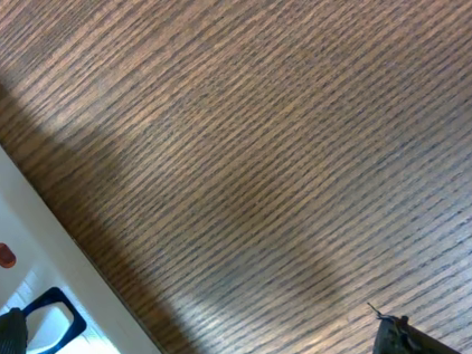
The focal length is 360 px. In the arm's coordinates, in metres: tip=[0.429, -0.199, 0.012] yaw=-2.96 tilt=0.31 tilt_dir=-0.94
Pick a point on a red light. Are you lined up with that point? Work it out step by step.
Red light: at (1, 252)
Going straight down, the gripper lands at: (210, 296)
Error right in the picture ≈ -0.058 m
Error up in the picture ≈ 0.019 m
Picture right, in the arm's axes = (cos(yaw), sin(yaw)) = (cos(-2.96), sin(-2.96)) = (-0.984, -0.181)
Picture up, in the arm's axes = (-sin(yaw), cos(yaw)) = (0.181, -0.984)
Move = error right · picture right + error up · picture up = -0.058 · (-0.984, -0.181) + 0.019 · (0.181, -0.984) = (0.061, -0.008) m
New position = tip + move = (0.429, -0.199) + (0.061, -0.008) = (0.490, -0.207) m
Length of the move = √(0.061² + (-0.008)²) = 0.062 m
Lined up (within 0.02 m)? 0.062 ≥ 0.02, so no
